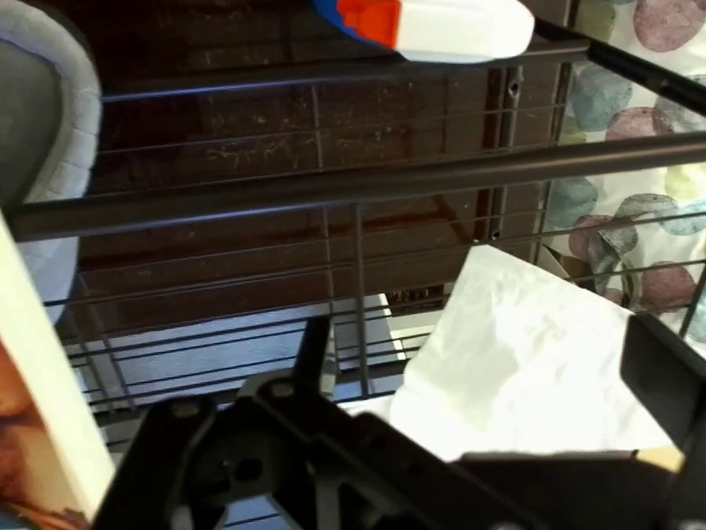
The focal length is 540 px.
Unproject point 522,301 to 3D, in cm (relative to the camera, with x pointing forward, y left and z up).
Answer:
(26.5, -8.5, -1.8)

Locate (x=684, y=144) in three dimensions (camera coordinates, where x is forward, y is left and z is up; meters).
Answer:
(0.228, -0.144, 0.052)

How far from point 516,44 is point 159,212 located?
17.8cm

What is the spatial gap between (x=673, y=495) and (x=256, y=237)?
543mm

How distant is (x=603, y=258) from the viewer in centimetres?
122.4

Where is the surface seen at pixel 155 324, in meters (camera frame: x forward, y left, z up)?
(0.635, 0.227, -0.068)

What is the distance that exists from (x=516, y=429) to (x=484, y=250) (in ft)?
0.345

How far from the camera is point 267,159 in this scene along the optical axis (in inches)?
21.34

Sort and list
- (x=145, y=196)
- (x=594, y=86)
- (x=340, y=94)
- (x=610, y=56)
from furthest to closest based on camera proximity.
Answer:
(x=594, y=86) > (x=340, y=94) > (x=610, y=56) > (x=145, y=196)

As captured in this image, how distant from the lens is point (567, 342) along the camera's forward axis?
0.906 ft

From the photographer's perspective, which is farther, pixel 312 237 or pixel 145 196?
pixel 312 237

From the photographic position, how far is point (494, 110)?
1.751ft

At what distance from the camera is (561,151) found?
0.224 meters

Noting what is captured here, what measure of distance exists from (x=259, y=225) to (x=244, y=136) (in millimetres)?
103

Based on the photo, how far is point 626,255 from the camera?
117.1cm

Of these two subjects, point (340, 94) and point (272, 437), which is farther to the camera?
point (340, 94)

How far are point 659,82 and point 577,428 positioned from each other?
20.6 cm

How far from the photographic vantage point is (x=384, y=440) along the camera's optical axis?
9.1cm

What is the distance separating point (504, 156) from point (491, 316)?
85 mm

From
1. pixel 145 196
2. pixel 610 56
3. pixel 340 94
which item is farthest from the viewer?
pixel 340 94

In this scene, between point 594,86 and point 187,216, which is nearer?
point 187,216

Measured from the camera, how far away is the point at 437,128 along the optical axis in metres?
0.542

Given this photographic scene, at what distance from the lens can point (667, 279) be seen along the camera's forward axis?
1102 millimetres
